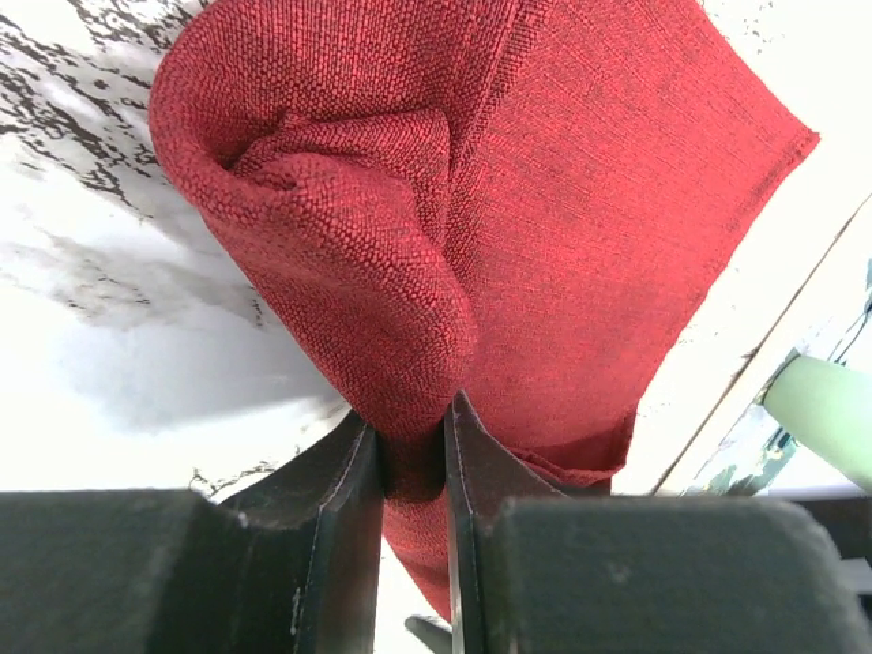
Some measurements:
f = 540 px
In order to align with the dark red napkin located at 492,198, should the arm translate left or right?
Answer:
right
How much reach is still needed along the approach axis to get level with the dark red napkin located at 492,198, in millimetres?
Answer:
about 41mm
